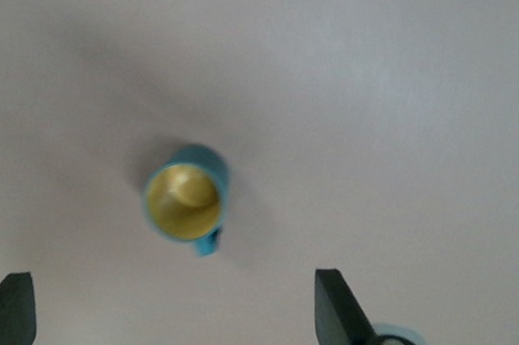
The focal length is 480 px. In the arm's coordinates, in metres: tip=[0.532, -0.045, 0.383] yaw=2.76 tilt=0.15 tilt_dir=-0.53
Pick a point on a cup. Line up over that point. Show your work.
Cup: at (185, 195)
Spot straight below the gripper: (243, 126)
Gap right in the image ≈ -0.067 m
Gap up in the image ≈ -0.080 m
Image right, in the arm's axes = (cos(yaw), sin(yaw)) = (cos(2.76), sin(2.76)) = (-0.928, 0.372)
Image up, in the arm's axes = (-sin(yaw), cos(yaw)) = (-0.372, -0.928)
Move = gap right * image right + gap up * image up = -0.067 * (-0.928, 0.372) + (-0.080) * (-0.372, -0.928) = (0.092, 0.049) m
Goal = tip + move = (0.532, -0.045) + (0.092, 0.049) = (0.624, 0.004) m
Length of the move = sqrt(0.092^2 + 0.049^2) = 0.104 m
Already lined up (within 0.02 m)? 0.104 >= 0.02, so no
